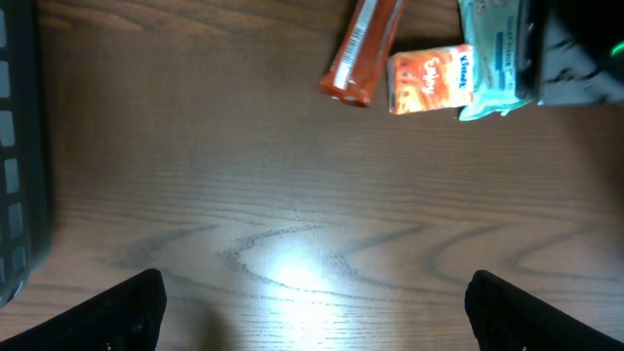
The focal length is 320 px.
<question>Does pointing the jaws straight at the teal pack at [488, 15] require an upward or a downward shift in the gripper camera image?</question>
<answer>Up.</answer>
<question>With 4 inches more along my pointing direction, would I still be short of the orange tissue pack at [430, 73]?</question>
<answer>Yes.</answer>
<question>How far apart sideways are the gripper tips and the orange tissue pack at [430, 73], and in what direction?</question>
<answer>Right by 4.0 inches.</answer>
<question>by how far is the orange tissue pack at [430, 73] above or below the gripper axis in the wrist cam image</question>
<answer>Up by 1.2 inches.</answer>
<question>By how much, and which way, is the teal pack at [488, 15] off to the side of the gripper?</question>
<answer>Right by 6.2 inches.</answer>
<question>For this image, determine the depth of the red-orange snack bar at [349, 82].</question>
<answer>Approximately 11.2 inches.</answer>
